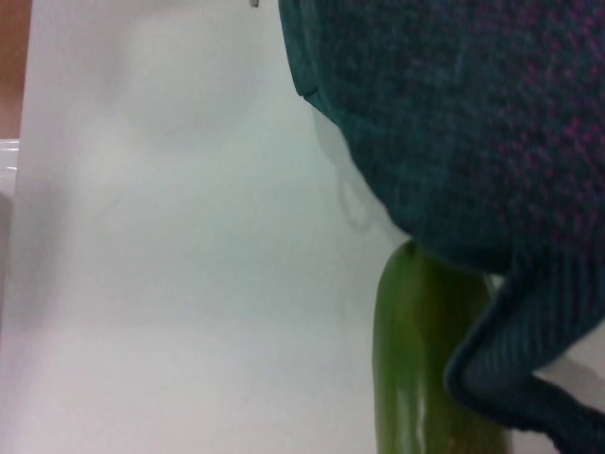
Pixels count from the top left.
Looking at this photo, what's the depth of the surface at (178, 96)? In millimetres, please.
About 247 millimetres

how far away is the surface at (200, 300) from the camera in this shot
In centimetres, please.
About 23 centimetres

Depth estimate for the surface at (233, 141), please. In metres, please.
About 0.24 metres

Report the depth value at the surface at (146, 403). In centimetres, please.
About 23 centimetres

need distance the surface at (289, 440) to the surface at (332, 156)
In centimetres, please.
About 12 centimetres

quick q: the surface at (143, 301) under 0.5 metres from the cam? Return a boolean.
True

